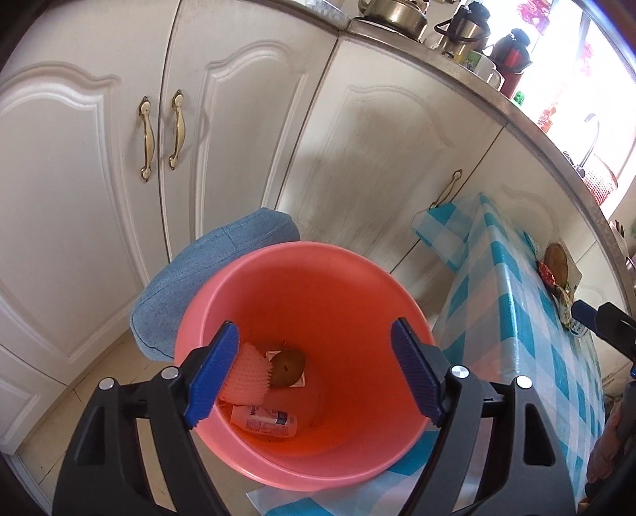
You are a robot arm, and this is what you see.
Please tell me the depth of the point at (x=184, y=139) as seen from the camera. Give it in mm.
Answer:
291
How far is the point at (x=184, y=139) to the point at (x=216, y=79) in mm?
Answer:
106
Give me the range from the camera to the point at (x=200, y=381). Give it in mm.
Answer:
70
